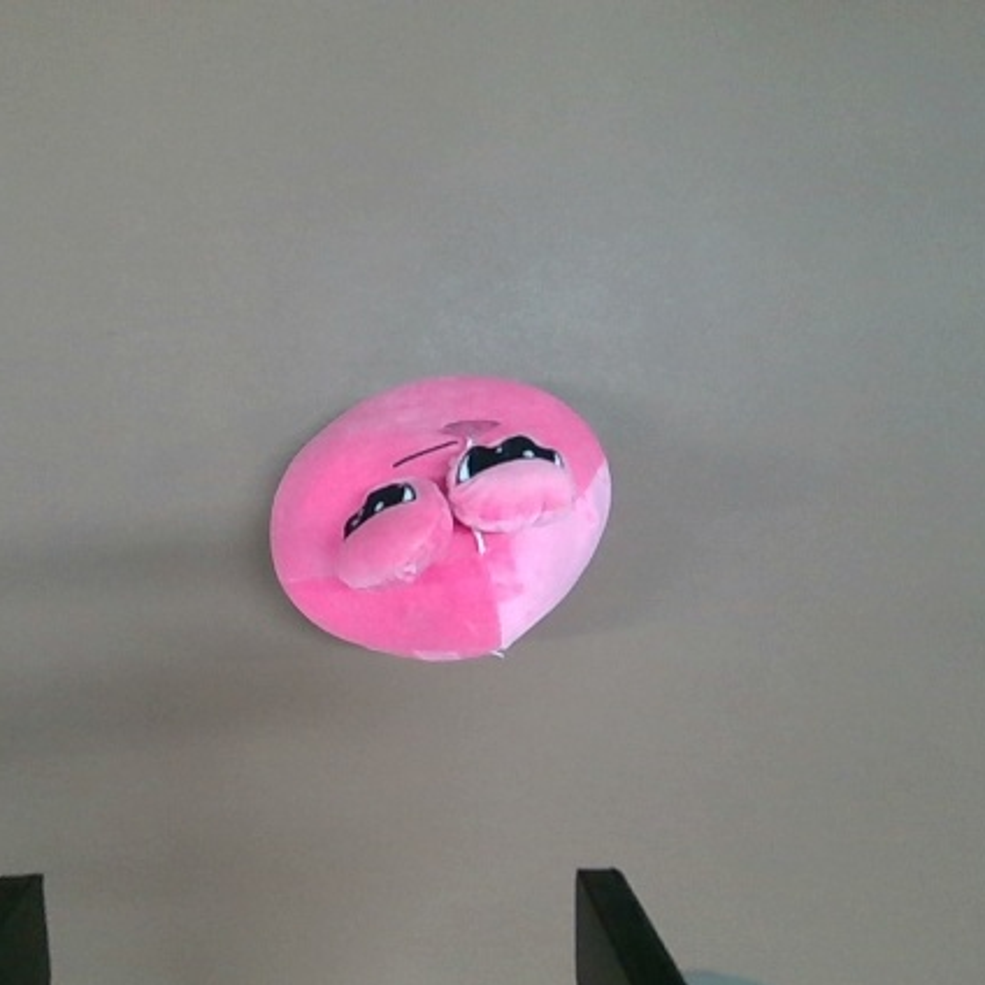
- Give the lateral move that would center the gripper on the toy located at (x=437, y=521).
- right by 0.041 meters
- What is the remaining forward travel for the fingers to reach the toy located at (x=437, y=521)?
- 0.236 meters
- To point directly at the toy located at (x=437, y=521), which way does the arm need to shift in the wrist camera view, upward or downward?
- up
